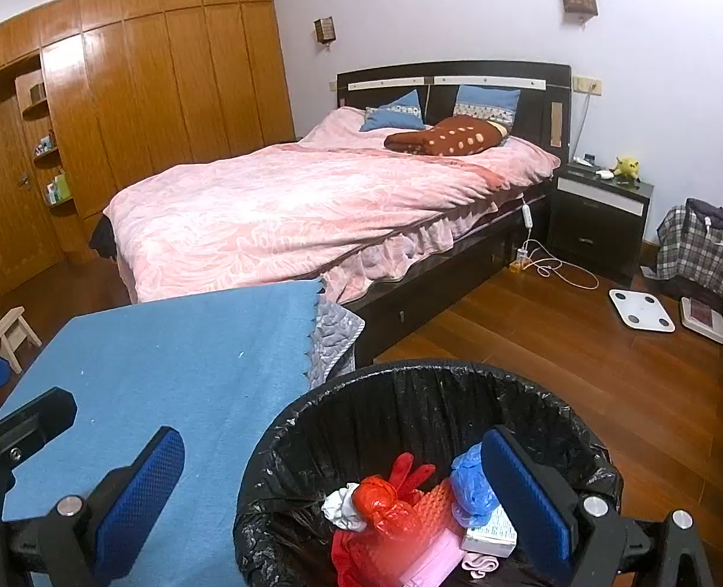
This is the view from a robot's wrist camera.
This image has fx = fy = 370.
I'd like to know which is nearer the camera: the spot at pixel x=67, y=416 or the spot at pixel x=41, y=269.
[A] the spot at pixel x=41, y=269
[B] the spot at pixel x=67, y=416
Answer: B
Guess how far the spot at pixel x=140, y=434 is from the lens. Give it in m. A rough figure will do.
Answer: 0.4m.
How far apart, point to point, are the spot at pixel x=67, y=416 and the spot at pixel x=44, y=284?
[A] 3.4m
[B] 5.9m
Answer: A
Distance between the spot at pixel x=41, y=269 and the spot at pixel x=244, y=41 please
[A] 3.0m
[B] 4.3m
Answer: A
Could you work out the distance between the spot at pixel x=140, y=434 and the spot at pixel x=29, y=230?
[A] 3.6m
[B] 2.2m
[C] 5.7m
[D] 1.4m
Answer: A
Tell me how far into the scene the spot at pixel x=372, y=269 sits, measured from the camera.
[A] 0.5m
[B] 1.6m
[C] 0.7m
[D] 1.1m
Answer: D
